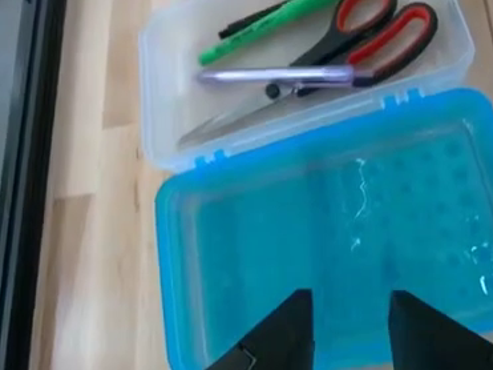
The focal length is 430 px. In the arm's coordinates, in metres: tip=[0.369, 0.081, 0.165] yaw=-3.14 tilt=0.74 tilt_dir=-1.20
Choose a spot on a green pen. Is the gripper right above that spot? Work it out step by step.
Green pen: at (275, 16)
Going straight down, the gripper lands at: (417, 349)
Gap right in the picture ≈ -0.080 m
Gap up in the picture ≈ 0.238 m
Picture right, in the arm's axes = (cos(yaw), sin(yaw)) = (cos(-3.14), sin(-3.14)) = (-1.000, -0.002)
Picture up, in the arm's axes = (-sin(yaw), cos(yaw)) = (0.002, -1.000)
Move = gap right · picture right + gap up · picture up = -0.080 · (-1.000, -0.002) + 0.238 · (0.002, -1.000) = (0.080, -0.238) m
Goal = tip + move = (0.369, 0.081) + (0.080, -0.238) = (0.449, -0.157) m
Length of the move = √(0.080² + (-0.238)²) = 0.251 m
Lined up (within 0.02 m)? 0.251 ≥ 0.02, so no
